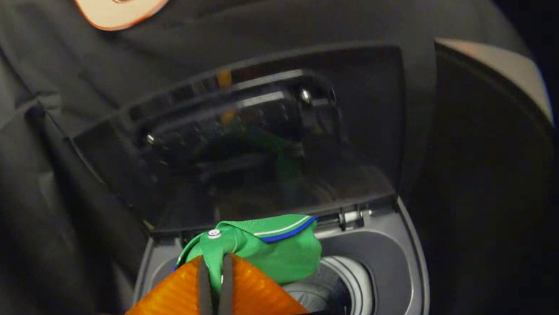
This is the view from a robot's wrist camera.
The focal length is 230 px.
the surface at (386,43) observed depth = 47.4 cm
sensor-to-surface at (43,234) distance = 34.4 cm
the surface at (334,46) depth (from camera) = 48.2 cm
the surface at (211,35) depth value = 44.4 cm
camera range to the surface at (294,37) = 46.4 cm
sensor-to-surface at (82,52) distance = 40.1 cm
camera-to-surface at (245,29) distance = 44.2 cm
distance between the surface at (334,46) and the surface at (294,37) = 9.9 cm
